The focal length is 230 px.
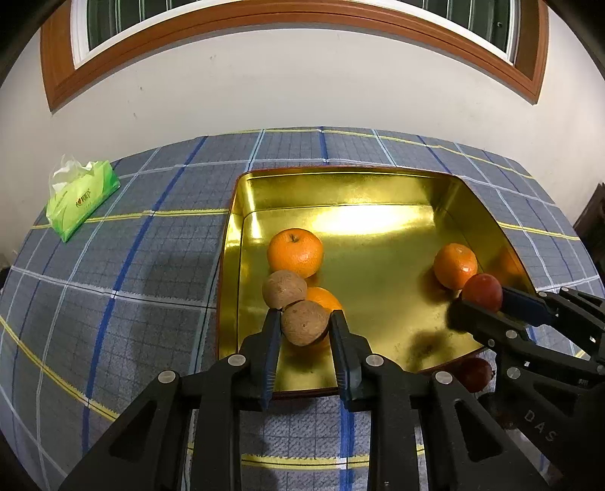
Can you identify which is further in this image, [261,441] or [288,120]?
[288,120]

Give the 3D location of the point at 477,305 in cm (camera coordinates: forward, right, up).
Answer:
(10.7, 10.3, -2.9)

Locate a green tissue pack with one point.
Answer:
(81, 198)

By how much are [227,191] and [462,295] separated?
0.258 metres

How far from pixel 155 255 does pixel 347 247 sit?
18.7 cm

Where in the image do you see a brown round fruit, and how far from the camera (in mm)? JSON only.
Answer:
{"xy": [304, 322], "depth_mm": 107}

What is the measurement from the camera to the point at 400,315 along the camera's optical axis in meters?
0.166

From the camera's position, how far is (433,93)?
0.416 meters

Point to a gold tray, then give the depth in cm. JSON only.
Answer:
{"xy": [340, 189], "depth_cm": 22.2}

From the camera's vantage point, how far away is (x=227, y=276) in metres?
0.141

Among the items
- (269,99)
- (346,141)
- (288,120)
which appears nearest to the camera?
(346,141)

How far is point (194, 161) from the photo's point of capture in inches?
12.21

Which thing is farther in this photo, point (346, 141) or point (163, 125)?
point (163, 125)

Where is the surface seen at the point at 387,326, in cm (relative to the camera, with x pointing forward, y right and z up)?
(16.1, 6.2, -5.3)

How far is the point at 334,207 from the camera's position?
0.237m

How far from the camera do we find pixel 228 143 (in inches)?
13.51

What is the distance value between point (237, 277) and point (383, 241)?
0.444 feet

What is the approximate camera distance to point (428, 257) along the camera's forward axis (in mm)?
202

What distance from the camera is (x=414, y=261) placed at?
19.9 centimetres

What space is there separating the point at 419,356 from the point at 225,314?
138 millimetres
